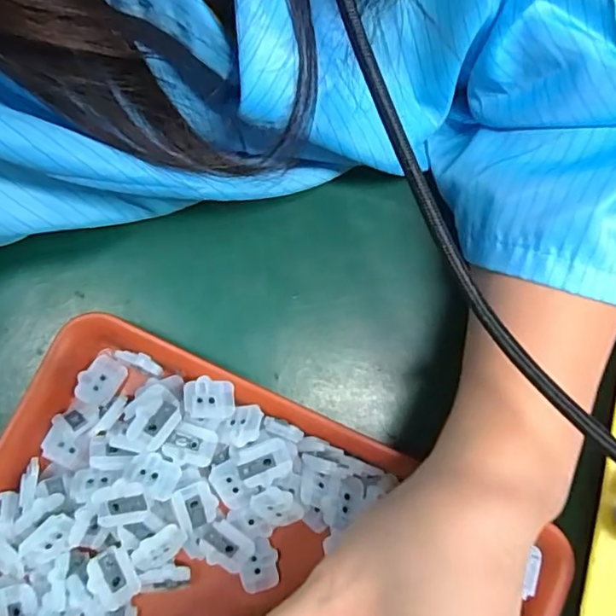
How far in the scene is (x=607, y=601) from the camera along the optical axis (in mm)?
215

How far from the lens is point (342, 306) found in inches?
10.30

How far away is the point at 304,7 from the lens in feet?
0.580

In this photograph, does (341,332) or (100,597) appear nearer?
(100,597)

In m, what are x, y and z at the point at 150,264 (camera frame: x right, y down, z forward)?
(-0.074, -0.020, 0.259)

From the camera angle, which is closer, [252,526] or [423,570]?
[423,570]

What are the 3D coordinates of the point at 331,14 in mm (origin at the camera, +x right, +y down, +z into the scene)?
(8, -99, 186)

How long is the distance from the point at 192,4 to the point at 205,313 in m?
0.130

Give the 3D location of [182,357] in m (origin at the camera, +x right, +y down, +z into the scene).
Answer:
(-0.054, 0.021, 0.236)

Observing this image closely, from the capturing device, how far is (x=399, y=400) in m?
0.254

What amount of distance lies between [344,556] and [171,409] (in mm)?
94

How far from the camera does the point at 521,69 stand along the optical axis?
0.221 metres

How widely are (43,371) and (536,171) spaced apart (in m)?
0.216

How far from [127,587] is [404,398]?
5.52 inches

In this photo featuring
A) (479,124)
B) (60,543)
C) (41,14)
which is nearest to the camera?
(41,14)

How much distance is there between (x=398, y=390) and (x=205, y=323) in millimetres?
95

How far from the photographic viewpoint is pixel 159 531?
0.223 meters

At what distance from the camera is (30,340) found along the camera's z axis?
251 mm

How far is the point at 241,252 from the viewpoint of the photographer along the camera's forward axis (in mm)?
263

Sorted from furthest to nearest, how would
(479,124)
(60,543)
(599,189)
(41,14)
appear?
(479,124) > (60,543) > (599,189) > (41,14)

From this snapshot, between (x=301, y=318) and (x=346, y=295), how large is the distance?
0.024 metres

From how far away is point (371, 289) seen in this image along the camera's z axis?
10.37 inches

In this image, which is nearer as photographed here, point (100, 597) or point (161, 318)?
point (100, 597)
